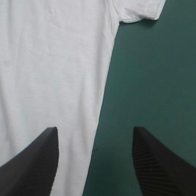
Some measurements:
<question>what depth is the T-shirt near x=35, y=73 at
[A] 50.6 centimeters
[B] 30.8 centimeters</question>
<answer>B</answer>
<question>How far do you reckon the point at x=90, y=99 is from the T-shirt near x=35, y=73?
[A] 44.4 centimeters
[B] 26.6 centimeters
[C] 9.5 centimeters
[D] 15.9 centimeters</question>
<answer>C</answer>
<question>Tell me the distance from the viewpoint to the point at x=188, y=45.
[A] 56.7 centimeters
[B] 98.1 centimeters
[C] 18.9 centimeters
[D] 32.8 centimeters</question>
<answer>D</answer>
